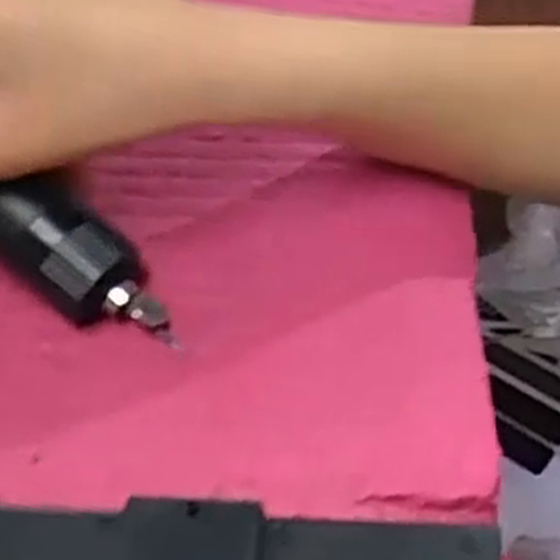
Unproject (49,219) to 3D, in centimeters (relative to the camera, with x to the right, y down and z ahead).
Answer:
(-7.8, -2.1, 36.2)

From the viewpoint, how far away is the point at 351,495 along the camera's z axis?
325mm

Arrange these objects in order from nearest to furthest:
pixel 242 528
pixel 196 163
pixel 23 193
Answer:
1. pixel 242 528
2. pixel 23 193
3. pixel 196 163

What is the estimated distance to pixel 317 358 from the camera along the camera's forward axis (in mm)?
361

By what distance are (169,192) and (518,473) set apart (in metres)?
0.72

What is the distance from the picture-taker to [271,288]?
378 millimetres

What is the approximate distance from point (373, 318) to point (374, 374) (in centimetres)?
2.3

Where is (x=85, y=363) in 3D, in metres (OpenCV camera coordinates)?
(-0.066, 0.028, 0.365)

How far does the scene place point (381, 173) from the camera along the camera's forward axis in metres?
0.40

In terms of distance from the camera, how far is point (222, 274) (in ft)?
1.26

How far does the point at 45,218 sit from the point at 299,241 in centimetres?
9.1

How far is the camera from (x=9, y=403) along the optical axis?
35.9 centimetres

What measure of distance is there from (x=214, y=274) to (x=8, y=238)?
0.07 m

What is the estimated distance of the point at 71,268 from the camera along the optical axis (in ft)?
1.18

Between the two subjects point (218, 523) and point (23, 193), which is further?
point (23, 193)

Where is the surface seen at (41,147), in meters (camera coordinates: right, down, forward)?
(-0.077, -0.043, 0.343)

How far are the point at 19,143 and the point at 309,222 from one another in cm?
11.1

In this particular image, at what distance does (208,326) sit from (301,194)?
0.07 meters

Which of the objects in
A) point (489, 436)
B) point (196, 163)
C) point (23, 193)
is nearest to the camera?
point (489, 436)

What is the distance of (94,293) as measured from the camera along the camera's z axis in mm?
366

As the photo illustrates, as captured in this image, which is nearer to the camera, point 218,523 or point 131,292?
point 218,523

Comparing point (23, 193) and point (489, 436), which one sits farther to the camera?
point (23, 193)

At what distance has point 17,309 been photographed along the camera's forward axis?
0.38 metres
